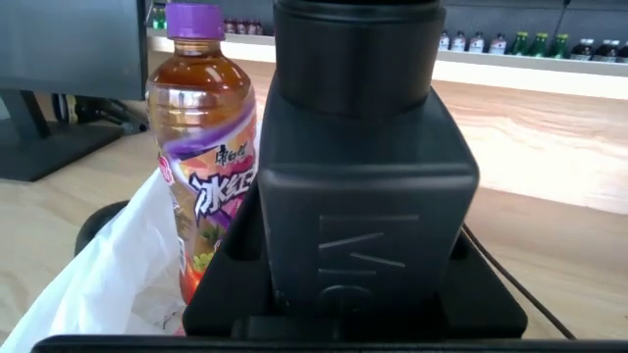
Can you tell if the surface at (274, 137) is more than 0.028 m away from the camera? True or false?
True
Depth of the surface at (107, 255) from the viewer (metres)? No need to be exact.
0.22 m
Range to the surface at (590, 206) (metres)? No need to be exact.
0.43 m
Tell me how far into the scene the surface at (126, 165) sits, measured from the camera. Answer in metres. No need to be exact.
0.53 m
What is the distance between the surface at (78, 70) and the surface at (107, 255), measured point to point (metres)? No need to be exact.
0.36 m
